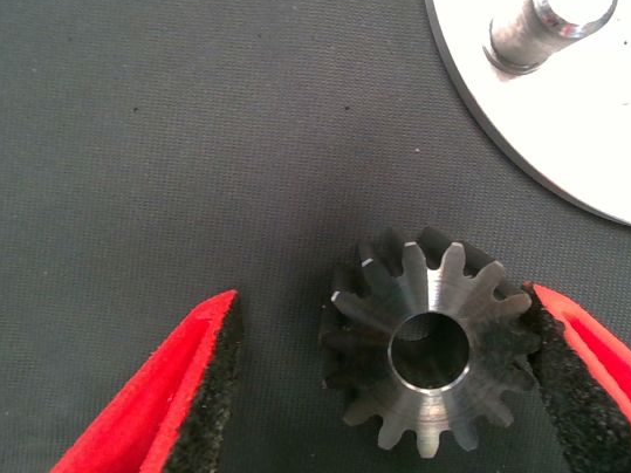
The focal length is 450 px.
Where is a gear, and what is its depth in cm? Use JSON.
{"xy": [423, 337], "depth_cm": 9.8}
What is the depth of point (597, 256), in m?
0.108
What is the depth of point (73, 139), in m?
0.104
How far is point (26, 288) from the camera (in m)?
0.107
